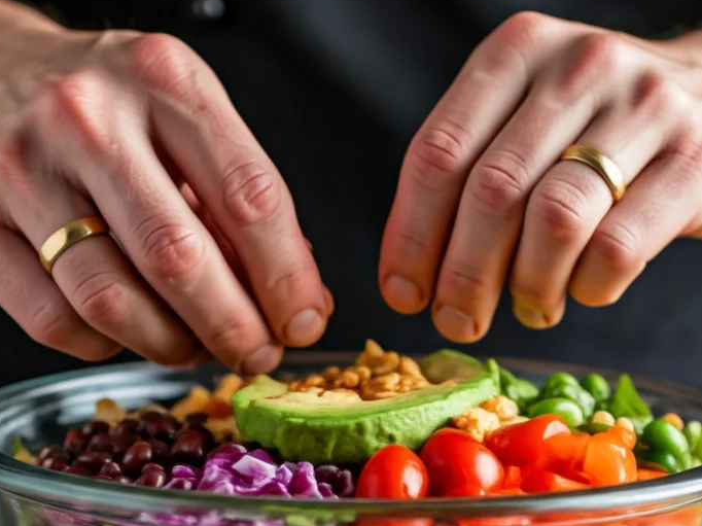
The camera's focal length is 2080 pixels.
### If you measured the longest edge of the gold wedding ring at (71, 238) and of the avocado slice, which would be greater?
The avocado slice.

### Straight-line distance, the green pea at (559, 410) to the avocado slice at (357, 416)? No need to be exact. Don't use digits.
Seven centimetres.

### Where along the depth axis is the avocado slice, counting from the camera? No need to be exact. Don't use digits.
Sixty centimetres.

